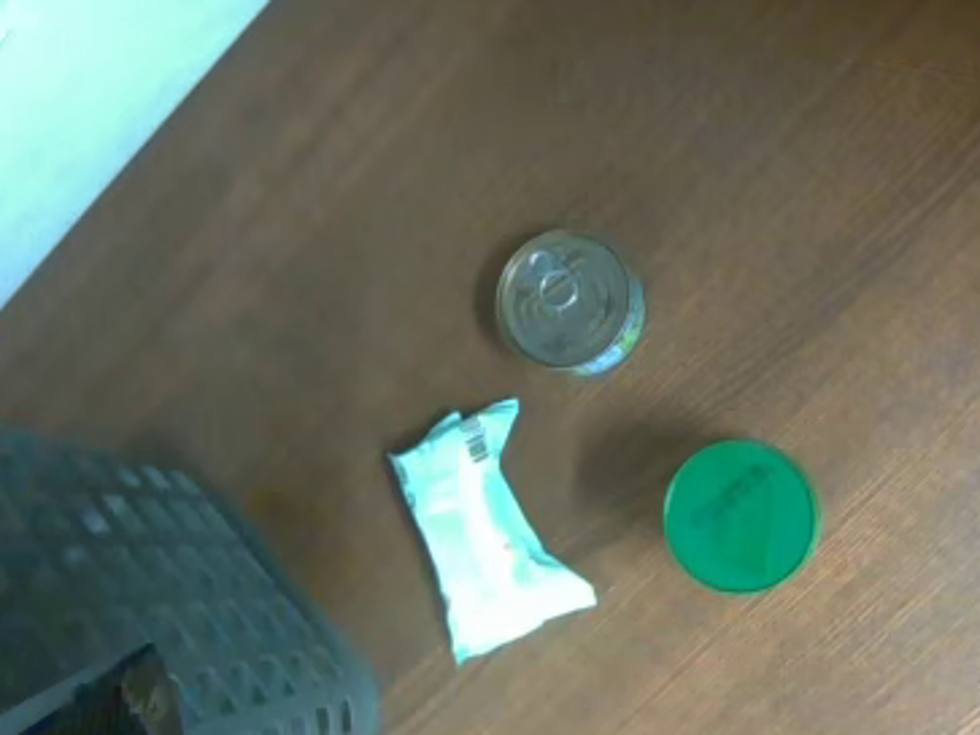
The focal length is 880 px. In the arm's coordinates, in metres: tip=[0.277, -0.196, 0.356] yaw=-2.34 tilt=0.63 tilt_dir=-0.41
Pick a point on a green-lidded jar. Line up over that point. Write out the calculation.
Green-lidded jar: pixel (743, 512)
Spot straight below the gripper: (795, 559)
Error right in the picture ~ -0.022 m
Error up in the picture ~ 0.019 m
Picture right, in the arm's axes = (cos(yaw), sin(yaw)) = (cos(-2.34), sin(-2.34)) = (-0.696, -0.718)
Picture up, in the arm's axes = (-sin(yaw), cos(yaw)) = (0.718, -0.696)
Move = error right * picture right + error up * picture up = -0.022 * (-0.696, -0.718) + 0.019 * (0.718, -0.696) = (0.029, 0.003) m
Target = tip + move = (0.277, -0.196) + (0.029, 0.003) = (0.306, -0.193) m
Length of the move = sqrt(0.029**2 + 0.003**2) = 0.029 m
Lined up before the move (within 0.02 m)? 0.029 >= 0.02, so no
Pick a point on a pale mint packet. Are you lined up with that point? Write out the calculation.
Pale mint packet: pixel (508, 587)
Spot straight below the gripper: (795, 559)
Error right in the picture ~ -0.149 m
Error up in the picture ~ -0.020 m
Picture right, in the arm's axes = (cos(yaw), sin(yaw)) = (cos(-2.34), sin(-2.34)) = (-0.696, -0.718)
Picture up, in the arm's axes = (-sin(yaw), cos(yaw)) = (0.718, -0.696)
Move = error right * picture right + error up * picture up = -0.149 * (-0.696, -0.718) + (-0.020) * (0.718, -0.696) = (0.089, 0.121) m
Target = tip + move = (0.277, -0.196) + (0.089, 0.121) = (0.366, -0.075) m
Length of the move = sqrt(0.089**2 + 0.121**2) = 0.150 m
Lined up (within 0.02 m)? 0.150 >= 0.02, so no
